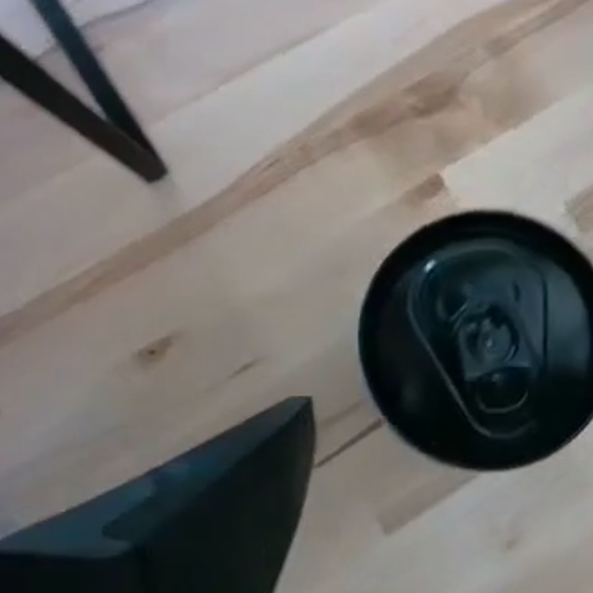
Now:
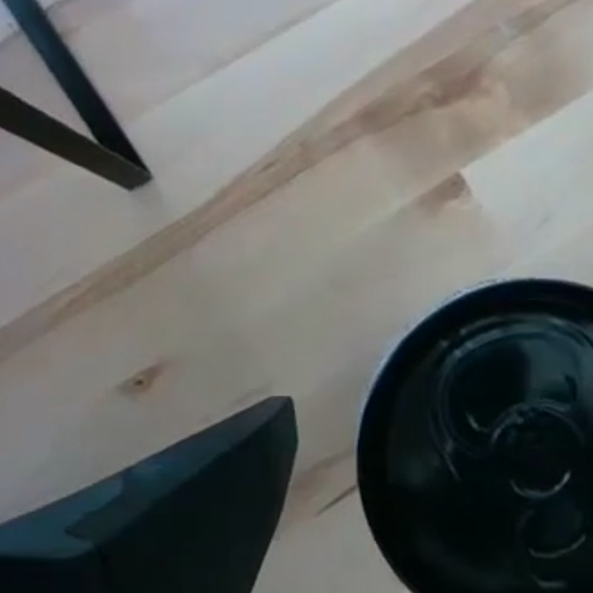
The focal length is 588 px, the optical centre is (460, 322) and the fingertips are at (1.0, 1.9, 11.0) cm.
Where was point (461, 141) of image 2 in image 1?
[441, 147]
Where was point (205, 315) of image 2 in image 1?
[214, 293]
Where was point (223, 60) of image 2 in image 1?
[234, 73]
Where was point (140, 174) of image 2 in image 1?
[158, 166]
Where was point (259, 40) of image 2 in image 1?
[267, 56]
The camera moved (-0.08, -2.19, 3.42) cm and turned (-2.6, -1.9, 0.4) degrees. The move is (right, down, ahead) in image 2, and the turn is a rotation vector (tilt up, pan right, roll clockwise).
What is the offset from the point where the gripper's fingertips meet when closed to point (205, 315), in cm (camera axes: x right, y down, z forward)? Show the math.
Match in image 1: (214, 293)
Lens distortion: small
With the camera's turn undone = (214, 293) rotated by (2.6, 1.9, -0.4) degrees = (236, 268)
Disparity in y = 268 - 315 = -47 px
Pixels from centre = 268 - 322 = -54 px
Depth = (focal length * move down - pixels from centre * move ahead) / disparity = (588 * (-2.19) - (-54) * 3.42) / (-47) = (-1287.72 - (-184.68)) / (-47) = -1103.04 / (-47) = 23.5 cm
Right of the camera = (x - centre x) * depth / focal length = (205 - 460) * 23.5 / 588 = -10.2 cm
Down from the camera = (y - centre y) * depth / focal length = (315 - 322) * 23.5 / 588 = -0.3 cm
From the fingertips = (right, down, depth) - fingertips = (-10.2, -0.3, 23.5) - (1.0, 1.9, 11.0) = (-11.2, -2.2, 12.5) cm
If I closed now, would that point be between the fingertips? no
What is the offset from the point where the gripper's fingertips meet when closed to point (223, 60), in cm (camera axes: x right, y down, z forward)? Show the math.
Match in image 1: (234, 73)
Lens distortion: small
With the camera's turn undone = (234, 73) rotated by (2.6, 1.9, -0.4) degrees = (250, 46)
Disparity in x = 250 - 223 = 27 px
Pixels from centre = 250 - 460 = -210 px
Depth = (focal length * move right - pixels from centre * move ahead) / disparity = (588 * (-0.08) - (-210) * 3.42) / 27 = (-47.04 - (-718.2)) / 27 = 671.16 / 27 = 24.9 cm
Right of the camera: about -10.2 cm
Down from the camera: about -11.2 cm
From the fingertips = (right, down, depth) - fingertips = (-10.2, -11.2, 24.9) - (1.0, 1.9, 11.0) = (-11.2, -13.1, 13.9) cm
If I closed now, would that point be between the fingertips? no
